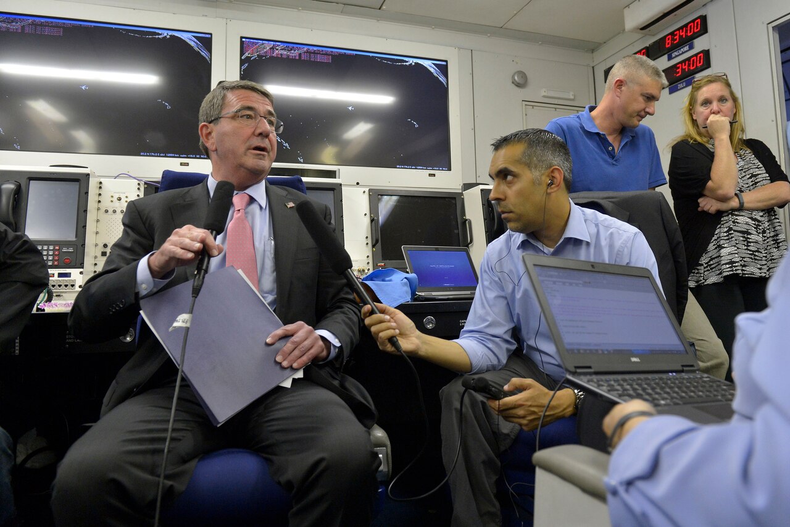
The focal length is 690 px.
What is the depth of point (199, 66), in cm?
308.3
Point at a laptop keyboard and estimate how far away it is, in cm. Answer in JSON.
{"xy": [665, 388], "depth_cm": 106.1}
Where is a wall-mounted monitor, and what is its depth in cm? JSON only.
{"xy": [353, 104], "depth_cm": 333.5}
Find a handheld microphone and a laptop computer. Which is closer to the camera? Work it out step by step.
Handheld microphone: pixel (336, 255), depth ≈ 133.0 cm
Laptop computer: pixel (623, 337), depth ≈ 116.2 cm
Compare the depths: 116.2 < 133.0
Closer: laptop computer
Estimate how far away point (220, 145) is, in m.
1.79
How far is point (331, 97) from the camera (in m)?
3.30
